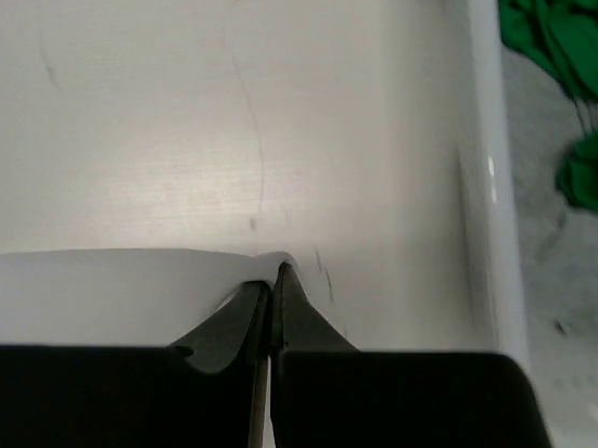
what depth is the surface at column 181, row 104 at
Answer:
283 millimetres
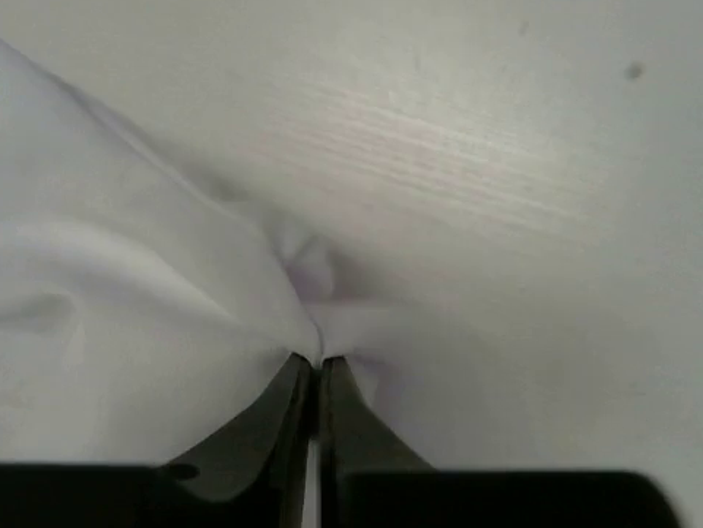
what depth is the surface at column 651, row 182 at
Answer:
266 millimetres
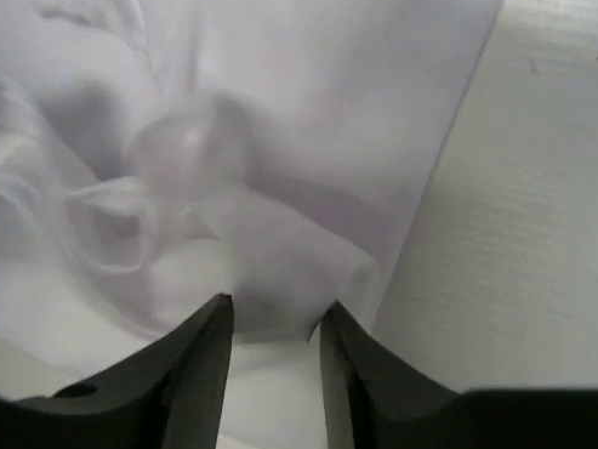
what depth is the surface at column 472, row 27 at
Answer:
154 millimetres
